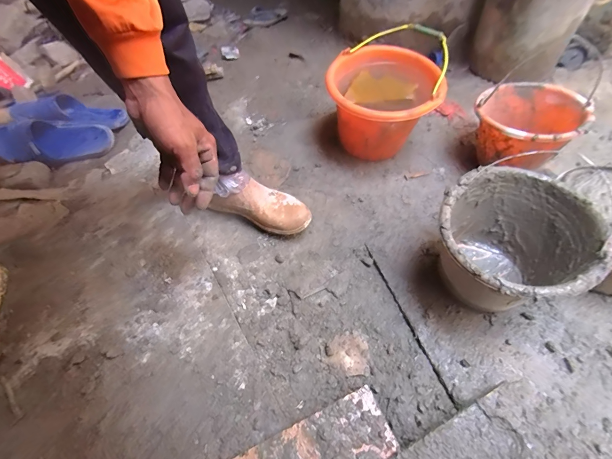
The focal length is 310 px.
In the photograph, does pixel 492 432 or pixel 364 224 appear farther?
pixel 364 224

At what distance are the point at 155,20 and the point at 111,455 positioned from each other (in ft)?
1.913

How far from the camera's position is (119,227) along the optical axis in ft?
2.210

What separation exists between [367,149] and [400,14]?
56.6 cm

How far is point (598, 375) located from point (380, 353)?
34.3cm

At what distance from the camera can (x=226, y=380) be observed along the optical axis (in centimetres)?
51.3

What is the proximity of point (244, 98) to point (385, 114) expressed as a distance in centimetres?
53.9

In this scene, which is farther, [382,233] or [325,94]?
[325,94]

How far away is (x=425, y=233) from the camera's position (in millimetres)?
713

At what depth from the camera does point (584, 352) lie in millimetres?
516

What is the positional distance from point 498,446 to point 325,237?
454 mm

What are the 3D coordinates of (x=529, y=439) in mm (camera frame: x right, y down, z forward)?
(301, 282, 412)

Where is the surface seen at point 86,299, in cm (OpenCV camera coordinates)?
(-42.7, 13.6, 59.5)

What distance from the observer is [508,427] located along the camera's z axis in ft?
1.396

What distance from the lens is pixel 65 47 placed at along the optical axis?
1089mm

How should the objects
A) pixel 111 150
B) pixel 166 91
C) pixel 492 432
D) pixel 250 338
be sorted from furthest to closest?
pixel 111 150
pixel 250 338
pixel 492 432
pixel 166 91

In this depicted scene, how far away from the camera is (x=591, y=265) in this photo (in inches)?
16.76

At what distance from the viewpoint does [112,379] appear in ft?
1.691

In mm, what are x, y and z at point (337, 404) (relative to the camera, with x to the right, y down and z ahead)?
(47, 267, 466)

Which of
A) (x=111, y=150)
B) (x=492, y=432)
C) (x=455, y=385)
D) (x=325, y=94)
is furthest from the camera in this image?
(x=325, y=94)

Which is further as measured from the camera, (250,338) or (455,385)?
(250,338)

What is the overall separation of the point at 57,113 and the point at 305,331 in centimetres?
89.9

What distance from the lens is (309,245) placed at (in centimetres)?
69.3
